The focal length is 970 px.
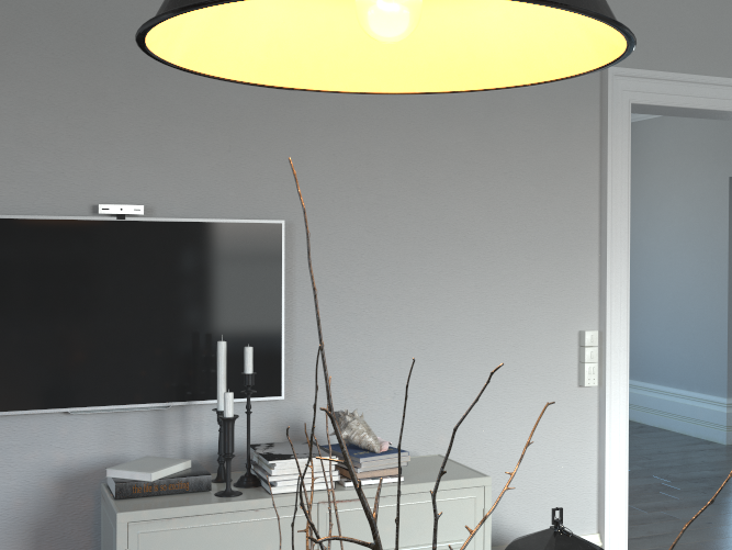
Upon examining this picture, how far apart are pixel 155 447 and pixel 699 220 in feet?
18.9

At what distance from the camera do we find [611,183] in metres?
3.79

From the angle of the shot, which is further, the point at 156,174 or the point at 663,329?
the point at 663,329

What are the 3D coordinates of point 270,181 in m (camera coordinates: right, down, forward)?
(-0.32, -0.32, 3.33)

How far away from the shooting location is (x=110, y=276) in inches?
122

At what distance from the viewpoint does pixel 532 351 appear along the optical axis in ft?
12.2

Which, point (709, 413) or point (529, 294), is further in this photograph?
point (709, 413)

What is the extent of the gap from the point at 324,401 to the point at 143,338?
670 mm

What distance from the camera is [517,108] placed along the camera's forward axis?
12.0 ft

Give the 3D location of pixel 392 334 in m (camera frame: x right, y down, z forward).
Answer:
(0.10, 0.21, 3.50)

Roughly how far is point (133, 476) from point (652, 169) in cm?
648

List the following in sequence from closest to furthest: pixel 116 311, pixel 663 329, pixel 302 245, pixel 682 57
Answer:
pixel 116 311
pixel 302 245
pixel 682 57
pixel 663 329

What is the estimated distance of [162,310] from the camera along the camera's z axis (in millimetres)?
3171

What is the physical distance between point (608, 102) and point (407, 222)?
966 mm

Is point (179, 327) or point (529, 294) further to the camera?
point (529, 294)

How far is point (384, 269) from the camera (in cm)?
349

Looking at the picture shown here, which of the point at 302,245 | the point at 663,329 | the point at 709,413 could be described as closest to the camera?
the point at 302,245

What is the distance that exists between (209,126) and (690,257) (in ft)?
18.4

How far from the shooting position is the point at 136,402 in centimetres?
315

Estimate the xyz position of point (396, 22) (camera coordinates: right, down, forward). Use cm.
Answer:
(3, -25, 98)

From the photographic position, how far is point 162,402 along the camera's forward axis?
3.18 meters

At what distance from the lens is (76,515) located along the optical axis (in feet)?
10.3

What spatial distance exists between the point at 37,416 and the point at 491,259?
1.67m
